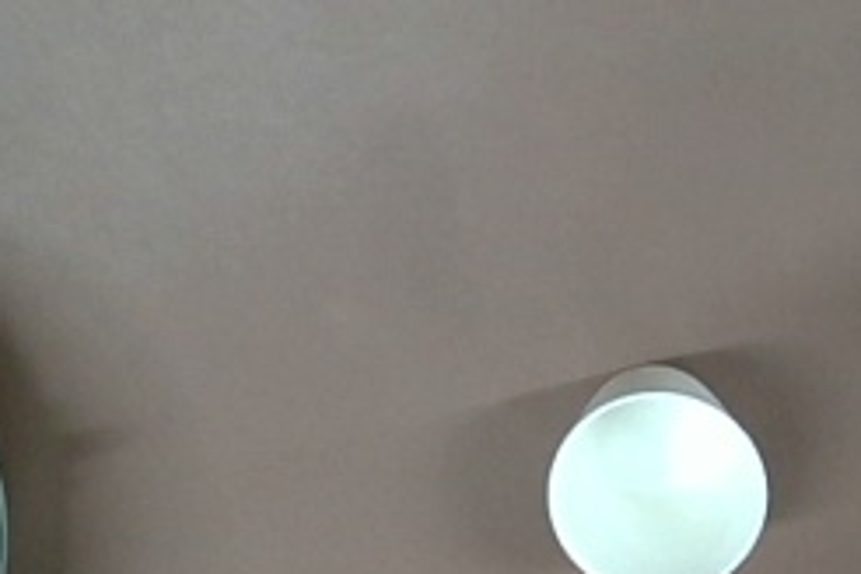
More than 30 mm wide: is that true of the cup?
yes

